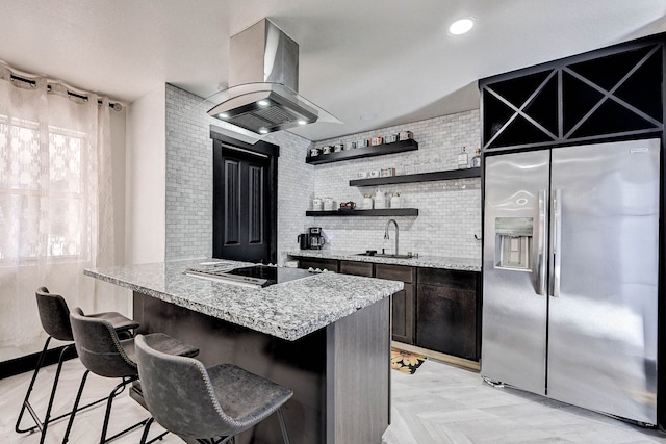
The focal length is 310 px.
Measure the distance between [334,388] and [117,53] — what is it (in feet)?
9.43

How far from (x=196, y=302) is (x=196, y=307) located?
0.02m

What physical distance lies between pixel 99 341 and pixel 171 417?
644mm

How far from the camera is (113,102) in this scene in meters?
3.28

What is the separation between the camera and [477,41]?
2.20 metres

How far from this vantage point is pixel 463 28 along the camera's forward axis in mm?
2059

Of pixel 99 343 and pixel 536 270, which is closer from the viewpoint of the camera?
pixel 99 343

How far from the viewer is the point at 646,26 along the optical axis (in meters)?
2.02

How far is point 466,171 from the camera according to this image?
3.32 metres

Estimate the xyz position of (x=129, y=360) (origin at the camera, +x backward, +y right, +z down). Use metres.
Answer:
(-1.42, -0.94, 0.64)

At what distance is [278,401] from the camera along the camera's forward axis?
115 cm

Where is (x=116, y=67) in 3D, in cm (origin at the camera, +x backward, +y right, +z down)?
(-262, -185, -133)

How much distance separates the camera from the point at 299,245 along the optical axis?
14.6 ft

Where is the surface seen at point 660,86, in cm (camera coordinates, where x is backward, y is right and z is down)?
(-215, 230, -95)

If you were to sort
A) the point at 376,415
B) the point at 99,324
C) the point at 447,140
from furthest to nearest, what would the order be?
the point at 447,140
the point at 376,415
the point at 99,324

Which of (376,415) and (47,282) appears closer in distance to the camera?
(376,415)

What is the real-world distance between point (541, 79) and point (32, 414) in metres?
4.40

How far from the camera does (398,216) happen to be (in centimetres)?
401

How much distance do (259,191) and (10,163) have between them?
2.30 metres

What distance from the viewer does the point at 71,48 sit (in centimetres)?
232

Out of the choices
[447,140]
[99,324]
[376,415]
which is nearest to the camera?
[99,324]

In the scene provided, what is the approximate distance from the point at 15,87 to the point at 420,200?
4099mm

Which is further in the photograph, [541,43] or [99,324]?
[541,43]
